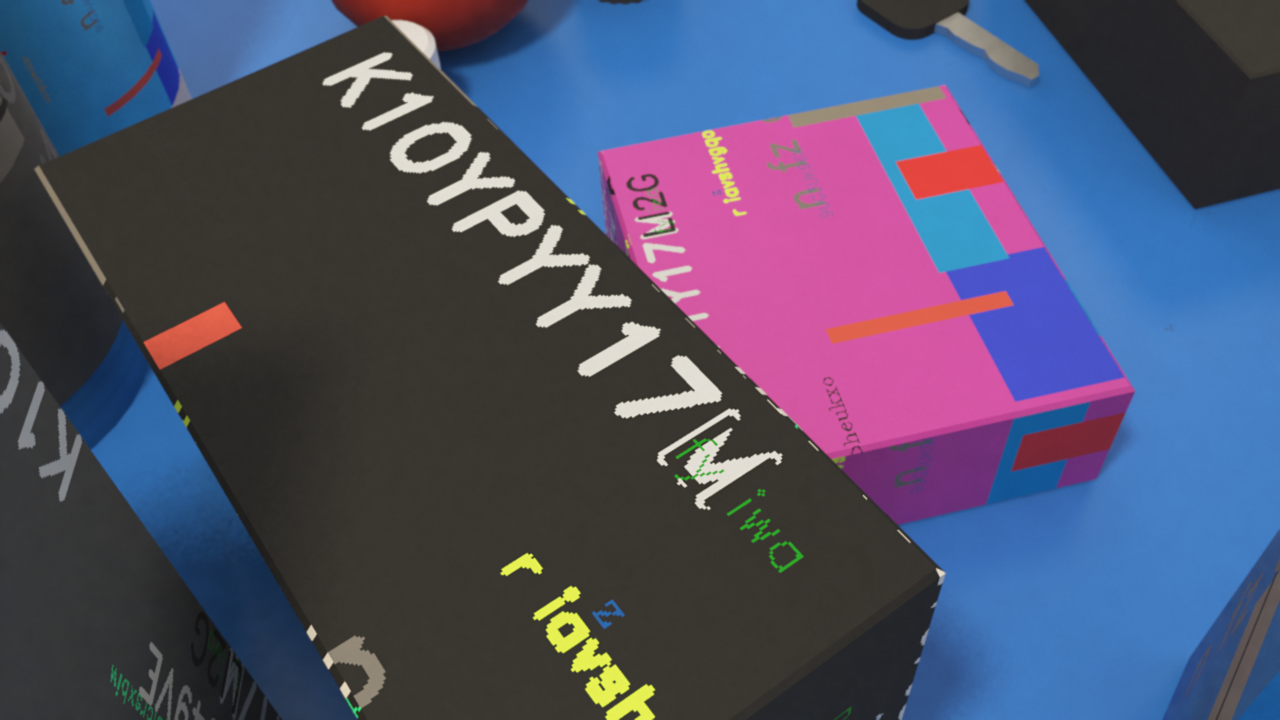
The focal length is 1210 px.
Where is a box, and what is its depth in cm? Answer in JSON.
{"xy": [879, 296], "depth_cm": 22.3}
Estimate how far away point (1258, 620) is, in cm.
14.9
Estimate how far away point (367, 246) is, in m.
0.170
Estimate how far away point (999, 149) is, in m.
0.289
